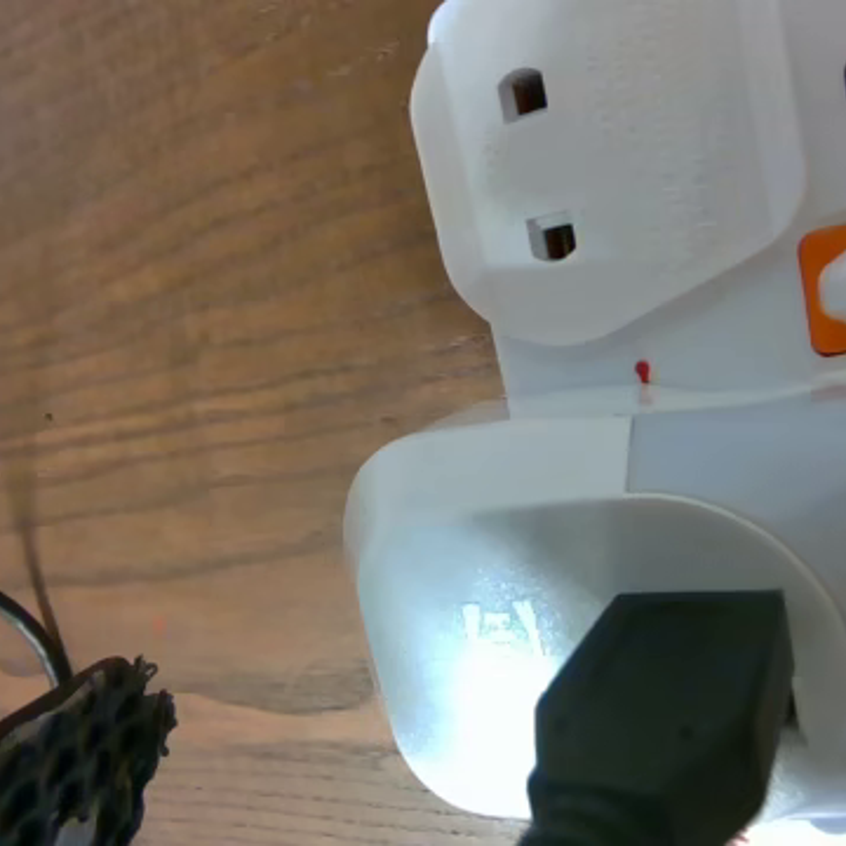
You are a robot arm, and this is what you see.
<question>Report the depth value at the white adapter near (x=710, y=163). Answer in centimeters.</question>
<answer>about 9 cm</answer>
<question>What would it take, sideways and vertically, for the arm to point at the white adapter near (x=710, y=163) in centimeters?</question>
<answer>right 2 cm / up 6 cm</answer>
